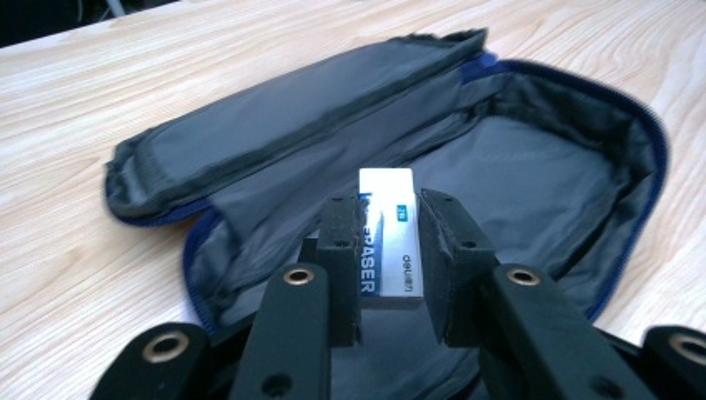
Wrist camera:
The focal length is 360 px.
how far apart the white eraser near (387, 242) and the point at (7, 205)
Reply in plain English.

Measured point to point, the white eraser near (387, 242) and the point at (7, 205) are 0.216m apart.

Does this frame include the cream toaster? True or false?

False.

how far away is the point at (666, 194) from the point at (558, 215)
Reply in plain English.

The point at (558, 215) and the point at (666, 194) sit about 0.085m from each other.

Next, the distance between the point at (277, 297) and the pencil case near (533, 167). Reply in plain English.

The pencil case near (533, 167) lies at a distance from the point at (277, 297) of about 0.175m.

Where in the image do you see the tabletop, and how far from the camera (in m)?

(67, 275), 0.167m

